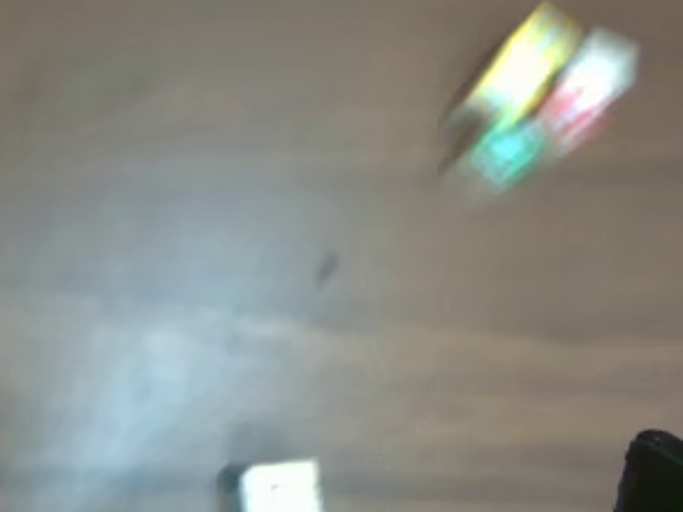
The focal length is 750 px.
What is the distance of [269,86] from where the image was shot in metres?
0.428

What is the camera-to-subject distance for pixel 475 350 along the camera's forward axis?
1.415ft

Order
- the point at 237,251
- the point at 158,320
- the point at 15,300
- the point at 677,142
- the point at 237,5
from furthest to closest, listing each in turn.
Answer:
the point at 677,142, the point at 237,5, the point at 237,251, the point at 158,320, the point at 15,300

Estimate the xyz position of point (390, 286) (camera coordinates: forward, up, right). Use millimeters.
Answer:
(422, -16, 25)

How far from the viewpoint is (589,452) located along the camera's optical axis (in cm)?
44.2

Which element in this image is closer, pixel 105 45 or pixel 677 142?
pixel 105 45

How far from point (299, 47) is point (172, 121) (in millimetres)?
95

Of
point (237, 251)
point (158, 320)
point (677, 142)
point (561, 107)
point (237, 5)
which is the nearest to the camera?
point (158, 320)

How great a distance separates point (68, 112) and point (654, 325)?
36.2cm

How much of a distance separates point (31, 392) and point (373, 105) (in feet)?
0.827

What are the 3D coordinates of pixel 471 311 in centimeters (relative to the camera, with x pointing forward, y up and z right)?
(43.7, -3.0, 6.9)

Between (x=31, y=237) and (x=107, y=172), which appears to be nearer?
(x=31, y=237)

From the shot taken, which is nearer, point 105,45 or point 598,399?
point 105,45

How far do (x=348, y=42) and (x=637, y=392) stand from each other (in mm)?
262

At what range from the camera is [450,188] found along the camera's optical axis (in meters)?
0.456

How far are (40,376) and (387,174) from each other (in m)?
0.221

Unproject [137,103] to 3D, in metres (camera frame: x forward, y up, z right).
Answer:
(0.393, 0.083, -0.110)

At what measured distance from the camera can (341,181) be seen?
0.428 m

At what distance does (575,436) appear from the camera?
441 millimetres

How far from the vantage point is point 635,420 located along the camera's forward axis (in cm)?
45.9

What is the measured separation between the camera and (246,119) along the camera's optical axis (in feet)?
1.365

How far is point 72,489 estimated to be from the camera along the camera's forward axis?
32.9 centimetres

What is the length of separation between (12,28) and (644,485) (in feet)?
1.243
